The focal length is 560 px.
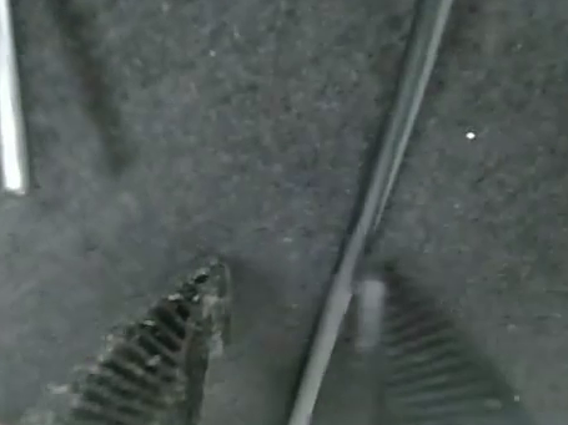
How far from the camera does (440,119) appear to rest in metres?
0.106

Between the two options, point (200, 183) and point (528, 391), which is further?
point (528, 391)

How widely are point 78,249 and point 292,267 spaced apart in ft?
0.146

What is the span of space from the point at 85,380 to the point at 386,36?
0.254ft

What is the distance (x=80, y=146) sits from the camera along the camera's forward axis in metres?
0.108

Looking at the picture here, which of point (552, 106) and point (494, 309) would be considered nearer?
point (552, 106)

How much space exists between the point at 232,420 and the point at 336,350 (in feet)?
0.105

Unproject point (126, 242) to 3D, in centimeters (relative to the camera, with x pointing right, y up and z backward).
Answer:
(-3.2, -0.6, -11.7)

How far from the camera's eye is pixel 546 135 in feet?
0.353

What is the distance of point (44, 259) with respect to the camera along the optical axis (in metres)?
0.118

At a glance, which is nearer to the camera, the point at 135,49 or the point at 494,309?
the point at 135,49

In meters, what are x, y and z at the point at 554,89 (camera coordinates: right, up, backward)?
(0.050, 0.023, -0.104)

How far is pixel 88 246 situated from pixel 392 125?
66mm

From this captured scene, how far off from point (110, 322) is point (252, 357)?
33mm

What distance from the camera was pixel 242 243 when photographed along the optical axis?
0.117m

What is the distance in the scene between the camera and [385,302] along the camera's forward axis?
109mm

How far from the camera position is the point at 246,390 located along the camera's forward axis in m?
0.134

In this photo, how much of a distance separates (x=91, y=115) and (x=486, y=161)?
2.98 inches

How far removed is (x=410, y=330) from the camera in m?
0.102

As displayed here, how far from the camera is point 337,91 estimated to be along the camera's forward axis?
10.3cm

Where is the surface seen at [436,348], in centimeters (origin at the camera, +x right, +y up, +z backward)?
(2.7, -2.4, -9.7)
